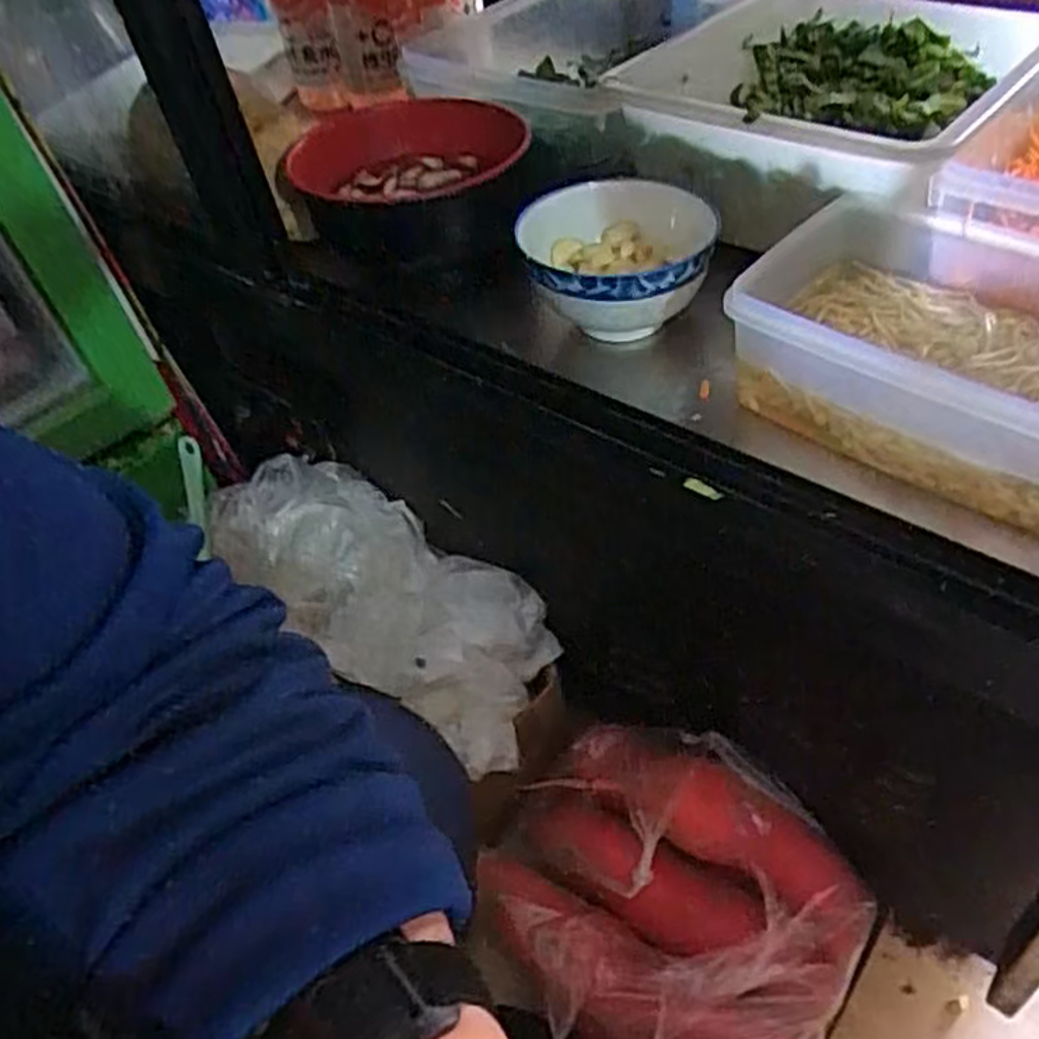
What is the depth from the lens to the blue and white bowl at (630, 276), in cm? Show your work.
Edges: (513, 233), (719, 233)
Physical span parallel to the image plane ≈ 13.4 cm
Span in the image = 719 - 513 = 206 px
Focal length ≈ 870 px
Depth = focal length * physical span / span in the image = 870 * 13.4 / 206 = 56.6 cm
